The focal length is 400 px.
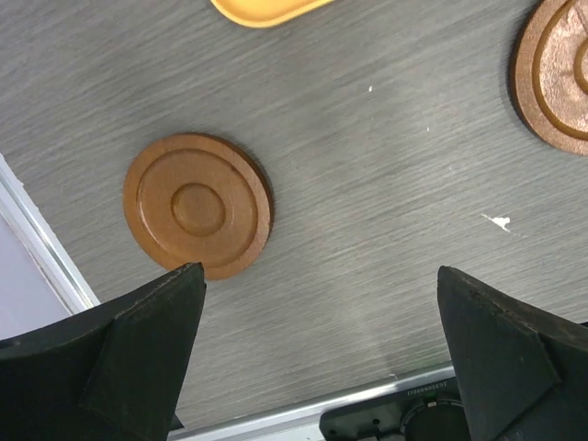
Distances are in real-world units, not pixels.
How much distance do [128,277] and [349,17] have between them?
25.8 centimetres

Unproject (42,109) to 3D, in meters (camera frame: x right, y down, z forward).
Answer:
(-0.179, -0.079, 0.298)

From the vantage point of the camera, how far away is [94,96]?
0.943 feet

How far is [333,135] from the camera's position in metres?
0.27

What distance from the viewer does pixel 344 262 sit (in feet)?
0.97

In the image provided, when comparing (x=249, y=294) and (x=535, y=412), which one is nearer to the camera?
(x=535, y=412)

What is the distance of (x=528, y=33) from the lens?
8.57 inches

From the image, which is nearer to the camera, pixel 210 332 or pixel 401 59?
pixel 401 59

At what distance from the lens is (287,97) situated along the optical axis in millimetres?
264

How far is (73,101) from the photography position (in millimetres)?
291

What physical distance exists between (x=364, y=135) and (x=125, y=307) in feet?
0.66

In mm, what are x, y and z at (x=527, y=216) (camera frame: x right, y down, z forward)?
(162, -3, 261)

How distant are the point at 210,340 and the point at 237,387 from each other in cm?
5.3

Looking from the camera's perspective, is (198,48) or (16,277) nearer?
(198,48)

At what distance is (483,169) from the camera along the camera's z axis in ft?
0.84

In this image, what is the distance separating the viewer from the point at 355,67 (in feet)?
0.82

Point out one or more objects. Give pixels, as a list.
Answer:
- orange-yellow tray [266, 8]

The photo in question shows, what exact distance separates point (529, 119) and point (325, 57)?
0.13 m
